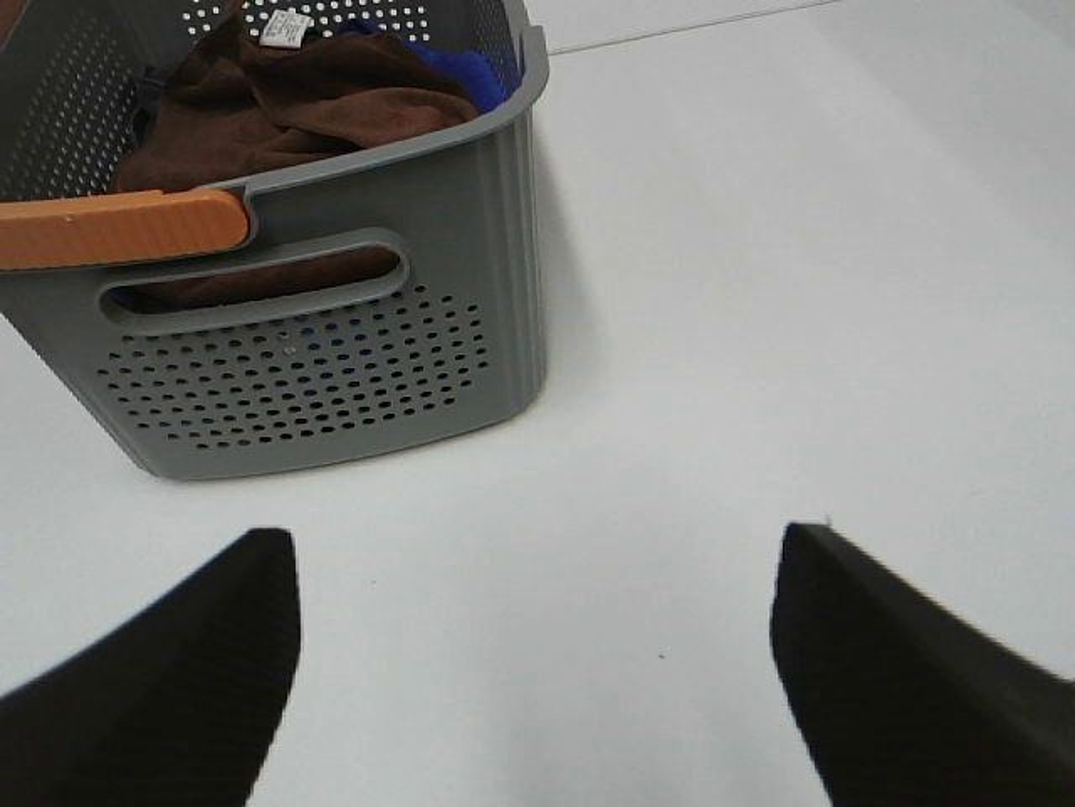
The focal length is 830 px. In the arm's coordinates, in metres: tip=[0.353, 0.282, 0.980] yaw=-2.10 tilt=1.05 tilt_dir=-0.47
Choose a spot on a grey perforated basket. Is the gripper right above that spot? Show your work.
Grey perforated basket: pixel (338, 370)
Going straight down, the gripper lands: below the image
Gap right in the image ~ -0.103 m
Gap up in the image ~ 0.186 m
Image right, in the arm's axes = (cos(yaw), sin(yaw)) = (cos(-2.10), sin(-2.10)) = (-0.505, -0.863)
Image up, in the arm's axes = (-sin(yaw), cos(yaw)) = (0.863, -0.505)
Move = gap right * image right + gap up * image up = -0.103 * (-0.505, -0.863) + 0.186 * (0.863, -0.505) = (0.213, -0.005) m
Goal = tip + move = (0.353, 0.282) + (0.213, -0.005) = (0.566, 0.277) m
Distance to move = sqrt(0.213**2 + (-0.005)**2) = 0.213 m
Lined up (within 0.02 m)? 0.213 >= 0.02, so no
